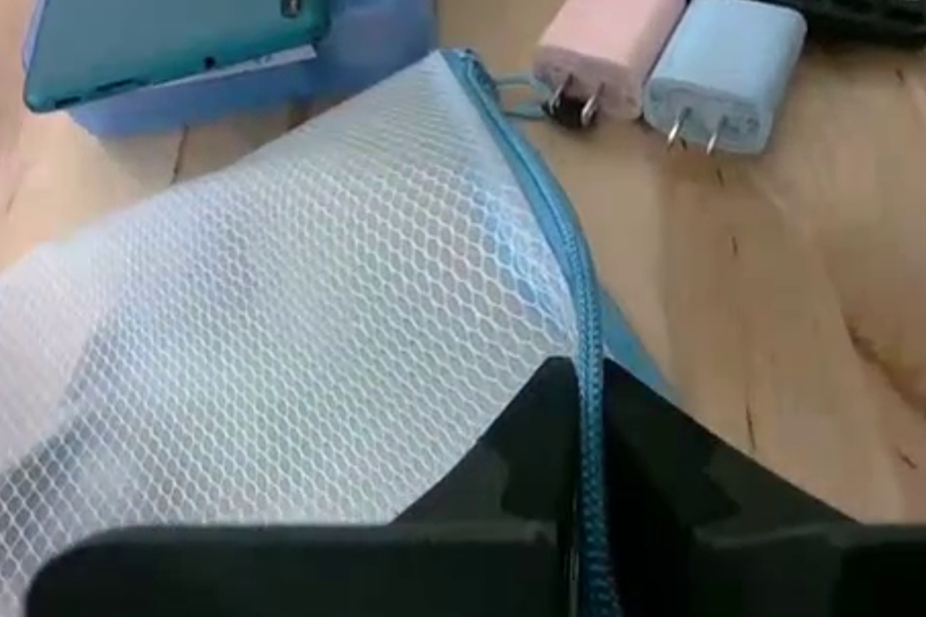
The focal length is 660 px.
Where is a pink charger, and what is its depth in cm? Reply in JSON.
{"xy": [606, 35], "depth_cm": 23.1}
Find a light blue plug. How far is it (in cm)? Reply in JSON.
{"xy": [720, 78], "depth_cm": 21.6}
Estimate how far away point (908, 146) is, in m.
0.220
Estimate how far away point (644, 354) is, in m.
0.199
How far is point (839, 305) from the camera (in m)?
0.197
